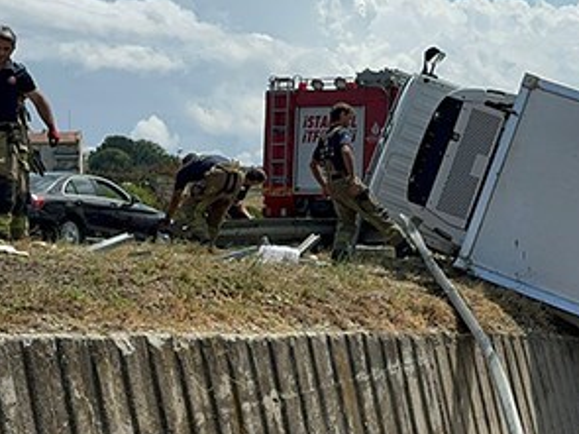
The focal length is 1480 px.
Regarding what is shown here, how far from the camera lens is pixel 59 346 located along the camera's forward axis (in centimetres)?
642

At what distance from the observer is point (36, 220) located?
64.6 feet

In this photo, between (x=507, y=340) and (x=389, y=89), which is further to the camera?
(x=389, y=89)

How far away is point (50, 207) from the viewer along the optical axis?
20215 millimetres

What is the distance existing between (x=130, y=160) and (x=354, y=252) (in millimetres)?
36478

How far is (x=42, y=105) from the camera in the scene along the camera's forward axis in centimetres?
1086

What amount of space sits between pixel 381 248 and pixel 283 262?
4586 mm

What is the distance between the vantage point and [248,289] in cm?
884

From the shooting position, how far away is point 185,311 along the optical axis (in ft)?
25.6

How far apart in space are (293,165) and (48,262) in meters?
16.5

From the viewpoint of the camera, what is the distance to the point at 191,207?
49.0 ft

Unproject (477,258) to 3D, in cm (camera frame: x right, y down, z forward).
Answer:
(165, 36, 1285)

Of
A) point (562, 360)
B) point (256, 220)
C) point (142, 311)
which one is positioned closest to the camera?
point (142, 311)

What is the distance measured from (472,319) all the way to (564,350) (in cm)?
230

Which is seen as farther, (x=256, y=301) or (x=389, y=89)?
(x=389, y=89)

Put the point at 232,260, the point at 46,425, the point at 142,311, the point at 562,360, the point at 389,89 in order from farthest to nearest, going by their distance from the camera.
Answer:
the point at 389,89 > the point at 562,360 > the point at 232,260 > the point at 142,311 > the point at 46,425

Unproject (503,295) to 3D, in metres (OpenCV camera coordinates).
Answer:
(1.82, 0.67, 12.54)

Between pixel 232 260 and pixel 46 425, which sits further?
pixel 232 260

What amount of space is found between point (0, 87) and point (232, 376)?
4050 millimetres

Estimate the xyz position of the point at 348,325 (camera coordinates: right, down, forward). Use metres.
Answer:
(0.36, 0.67, 9.12)

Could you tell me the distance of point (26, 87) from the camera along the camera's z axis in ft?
35.6

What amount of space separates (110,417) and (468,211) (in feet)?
23.0

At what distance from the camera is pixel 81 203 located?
20936mm
